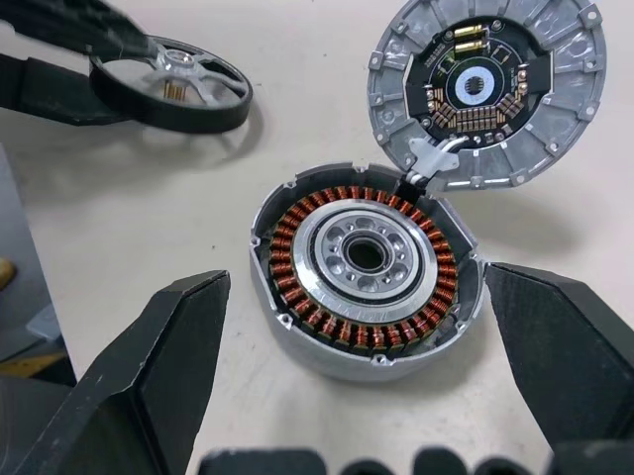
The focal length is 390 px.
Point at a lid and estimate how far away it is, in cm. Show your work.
Position in the image: (485, 88)
Edge pixels: (369, 95), (600, 95)
Size in pixels = 600 − 369 = 231 px
Physical size ≈ 8.9 cm
Depth = focal length × physical size ÷ size in pixels = 390 × 8.9 ÷ 231 = 15.0 cm
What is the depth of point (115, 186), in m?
0.187
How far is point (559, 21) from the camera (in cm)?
14.7
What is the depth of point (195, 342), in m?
0.080
